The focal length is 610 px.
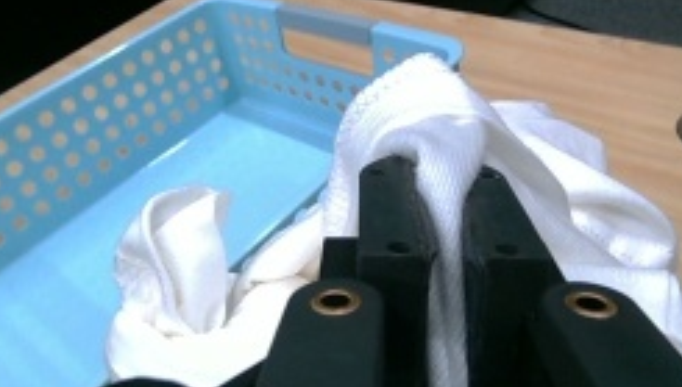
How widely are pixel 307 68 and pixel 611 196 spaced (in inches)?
11.41

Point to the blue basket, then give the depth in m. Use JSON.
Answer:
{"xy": [65, 165], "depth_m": 0.377}

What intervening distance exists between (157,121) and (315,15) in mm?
133

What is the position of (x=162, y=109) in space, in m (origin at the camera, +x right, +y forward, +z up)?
(-0.121, 0.416, 0.057)

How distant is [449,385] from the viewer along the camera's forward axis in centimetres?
8.7

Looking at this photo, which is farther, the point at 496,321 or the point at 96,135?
the point at 96,135

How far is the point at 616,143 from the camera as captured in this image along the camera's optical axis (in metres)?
0.349

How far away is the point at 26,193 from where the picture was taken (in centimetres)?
36.6

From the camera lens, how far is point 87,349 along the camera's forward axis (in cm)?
31.6

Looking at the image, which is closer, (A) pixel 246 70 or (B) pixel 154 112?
(B) pixel 154 112

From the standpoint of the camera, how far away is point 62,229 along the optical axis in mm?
386

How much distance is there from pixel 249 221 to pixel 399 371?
0.287 metres

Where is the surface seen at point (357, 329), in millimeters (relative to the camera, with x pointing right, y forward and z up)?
(2, 67, -15)

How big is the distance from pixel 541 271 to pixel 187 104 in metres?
0.384

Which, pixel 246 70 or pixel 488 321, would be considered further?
pixel 246 70

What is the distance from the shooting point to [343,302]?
7.4 centimetres

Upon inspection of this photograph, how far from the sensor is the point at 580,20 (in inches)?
63.41

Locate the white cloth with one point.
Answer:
(480, 143)

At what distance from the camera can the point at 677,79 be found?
38.2 centimetres
